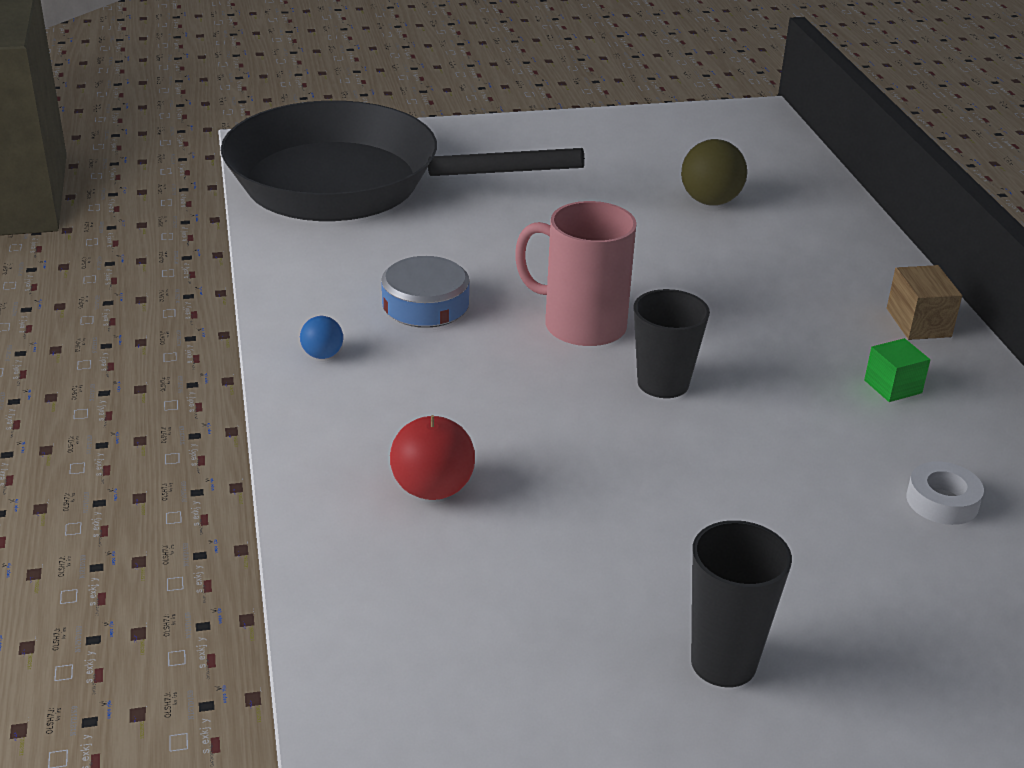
What is the distance between the camera and the mug at pixel (585, 271)? Answer: The range from the camera to the mug at pixel (585, 271) is 1.27 m.
Compare the depth of the ball at pixel (714, 172) and the cup at pixel (734, 606); which is closer to the camera? Answer: Between the ball at pixel (714, 172) and the cup at pixel (734, 606), the one more in the foreground is the cup.
Is the spot at (313, 146) nearer to the camera than the spot at (434, 21), or the other way round? Answer: Of the spot at (434, 21) and the spot at (313, 146), the one in front from the camera's view is the spot at (313, 146).
Which lies at the greater depth: the spot at (580, 114) or the spot at (413, 439)? Answer: Depth comparison of the spot at (580, 114) and the spot at (413, 439): the farther is the spot at (580, 114).
The spot at (867, 557) — depth? Answer: The depth of the spot at (867, 557) is 1.09 m.
In terms of distance to the camera, which is greater: the spot at (420, 377) or the spot at (246, 444)? Answer: Between the spot at (420, 377) and the spot at (246, 444), the object deeper in the scene is the spot at (246, 444).
